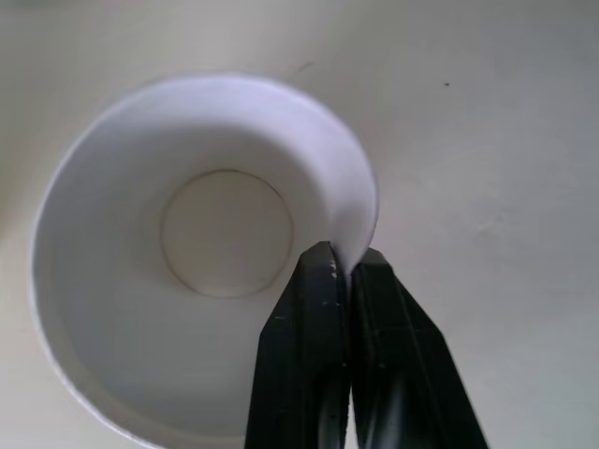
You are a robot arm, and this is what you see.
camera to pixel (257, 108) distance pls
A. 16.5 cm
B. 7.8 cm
B
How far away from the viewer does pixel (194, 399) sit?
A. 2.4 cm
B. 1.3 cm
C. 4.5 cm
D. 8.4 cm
D
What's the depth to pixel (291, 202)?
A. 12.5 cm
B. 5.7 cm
A
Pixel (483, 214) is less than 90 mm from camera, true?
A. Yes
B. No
B
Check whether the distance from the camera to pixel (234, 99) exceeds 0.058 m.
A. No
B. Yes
B
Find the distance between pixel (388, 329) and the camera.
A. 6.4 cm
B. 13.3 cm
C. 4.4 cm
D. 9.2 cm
A
